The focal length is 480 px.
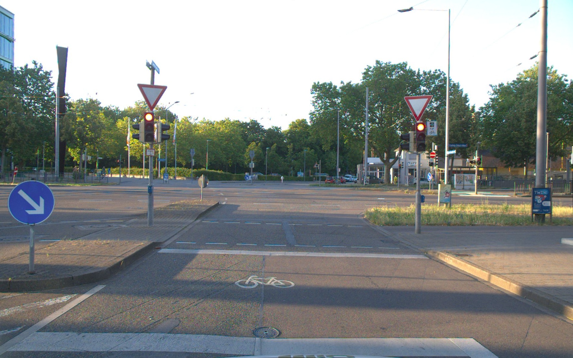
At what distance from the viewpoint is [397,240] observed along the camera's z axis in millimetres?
12997

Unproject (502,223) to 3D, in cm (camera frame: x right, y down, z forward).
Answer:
(727, 155, 1662)

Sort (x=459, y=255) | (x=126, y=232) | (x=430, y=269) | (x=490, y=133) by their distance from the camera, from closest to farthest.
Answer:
(x=430, y=269), (x=459, y=255), (x=126, y=232), (x=490, y=133)

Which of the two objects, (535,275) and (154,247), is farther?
(154,247)

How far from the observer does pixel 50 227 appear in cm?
1396

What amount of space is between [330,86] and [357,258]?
61.2m

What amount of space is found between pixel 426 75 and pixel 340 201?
47.7 metres

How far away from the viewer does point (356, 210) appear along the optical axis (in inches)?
870

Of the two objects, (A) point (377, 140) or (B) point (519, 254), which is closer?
(B) point (519, 254)

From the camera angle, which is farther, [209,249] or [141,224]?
[141,224]

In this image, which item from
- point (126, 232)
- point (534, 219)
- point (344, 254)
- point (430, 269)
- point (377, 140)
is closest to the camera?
point (430, 269)

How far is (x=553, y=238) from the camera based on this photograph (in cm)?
1244

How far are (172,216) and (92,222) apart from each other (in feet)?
8.48

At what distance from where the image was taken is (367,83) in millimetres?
63278

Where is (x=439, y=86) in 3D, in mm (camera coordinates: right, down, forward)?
(20815, -12068, 67694)

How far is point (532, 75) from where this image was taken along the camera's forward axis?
72007mm

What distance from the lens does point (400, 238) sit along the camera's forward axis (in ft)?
43.5

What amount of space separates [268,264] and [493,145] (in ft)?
227

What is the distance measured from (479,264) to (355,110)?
57.3 metres

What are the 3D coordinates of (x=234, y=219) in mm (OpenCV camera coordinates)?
(-1969, 1435, 16650)

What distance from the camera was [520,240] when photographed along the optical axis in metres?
12.0

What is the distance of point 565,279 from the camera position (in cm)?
710

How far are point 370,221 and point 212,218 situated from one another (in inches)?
223
